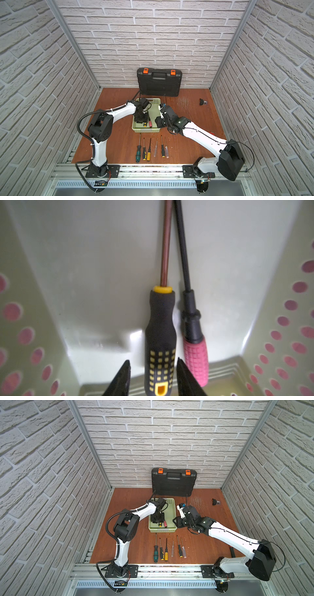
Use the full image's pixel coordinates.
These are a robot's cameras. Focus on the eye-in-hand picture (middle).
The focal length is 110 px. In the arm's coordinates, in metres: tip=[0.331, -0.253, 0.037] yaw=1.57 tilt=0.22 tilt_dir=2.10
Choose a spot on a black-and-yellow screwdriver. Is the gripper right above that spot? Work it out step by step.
Black-and-yellow screwdriver: at (159, 335)
Spot straight below the gripper: (155, 361)
Error right in the picture ≈ 0.003 m
Error up in the picture ≈ 0.027 m
Picture right, in the arm's axes = (cos(yaw), sin(yaw)) = (cos(1.57), sin(1.57)) = (0.001, 1.000)
Picture up, in the arm's axes = (-sin(yaw), cos(yaw)) = (-1.000, 0.001)
Move = error right × picture right + error up × picture up = 0.003 × (0.001, 1.000) + 0.027 × (-1.000, 0.001) = (-0.027, 0.003) m
Goal = tip + move = (0.331, -0.253) + (-0.027, 0.003) = (0.304, -0.250) m
Distance to move = √((-0.027)² + 0.003²) = 0.027 m
Lined up (within 0.02 m)? 0.027 ≥ 0.02, so no
